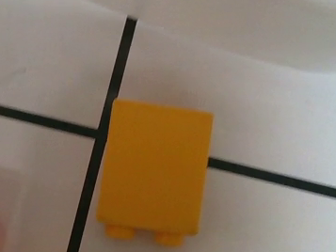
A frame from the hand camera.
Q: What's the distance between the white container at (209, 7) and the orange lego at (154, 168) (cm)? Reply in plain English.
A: ~4.8 cm
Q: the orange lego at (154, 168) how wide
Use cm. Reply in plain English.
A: Something like 3.1 cm.
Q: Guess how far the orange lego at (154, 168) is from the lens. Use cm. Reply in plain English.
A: Close to 11.4 cm.
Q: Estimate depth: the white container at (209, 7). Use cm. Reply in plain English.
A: 9.5 cm from the camera.
